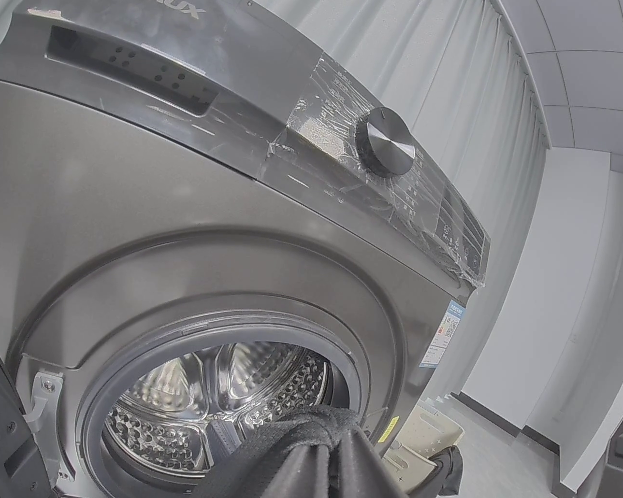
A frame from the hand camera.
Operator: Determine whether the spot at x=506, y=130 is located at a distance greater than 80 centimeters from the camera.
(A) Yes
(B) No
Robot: (A) Yes
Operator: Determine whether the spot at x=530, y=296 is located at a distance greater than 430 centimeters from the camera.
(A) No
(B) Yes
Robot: (A) No
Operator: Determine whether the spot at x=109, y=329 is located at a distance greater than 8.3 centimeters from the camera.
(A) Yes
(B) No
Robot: (A) Yes
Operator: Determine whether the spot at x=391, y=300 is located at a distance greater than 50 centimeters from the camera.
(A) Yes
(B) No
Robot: (B) No
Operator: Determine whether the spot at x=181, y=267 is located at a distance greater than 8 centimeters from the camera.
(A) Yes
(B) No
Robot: (A) Yes
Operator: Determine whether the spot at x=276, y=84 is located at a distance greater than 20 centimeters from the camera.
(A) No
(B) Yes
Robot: (A) No
